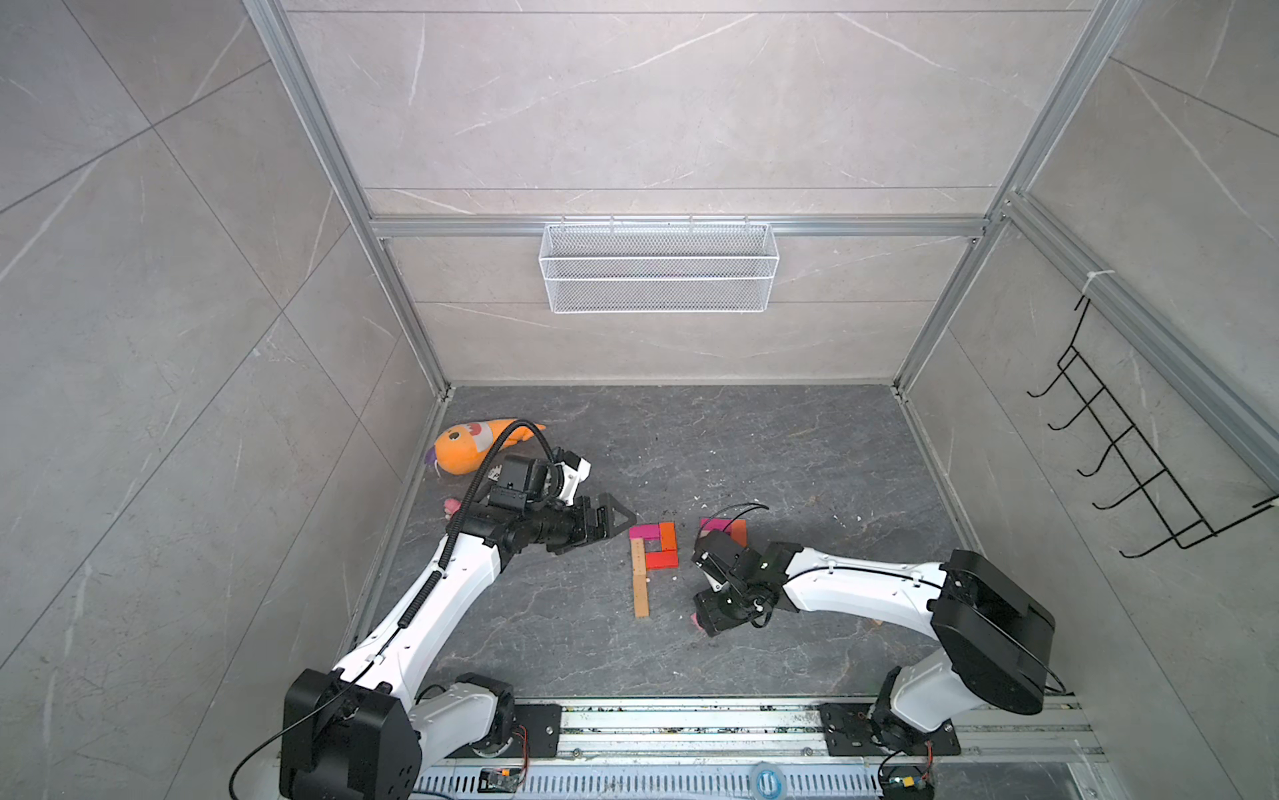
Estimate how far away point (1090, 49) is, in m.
0.721
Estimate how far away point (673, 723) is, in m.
0.776
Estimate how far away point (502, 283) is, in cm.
104.5
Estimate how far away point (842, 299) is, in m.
1.089
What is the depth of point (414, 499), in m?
1.042
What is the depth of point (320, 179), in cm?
83.7
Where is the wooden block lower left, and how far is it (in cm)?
(641, 598), 87.6 cm
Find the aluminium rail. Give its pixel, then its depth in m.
(593, 731), 0.762 m
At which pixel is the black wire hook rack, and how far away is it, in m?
(1096, 397), 0.736 m
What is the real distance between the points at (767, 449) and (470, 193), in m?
0.797
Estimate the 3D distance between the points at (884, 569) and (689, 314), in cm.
73.4
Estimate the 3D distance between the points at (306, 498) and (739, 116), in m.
0.949
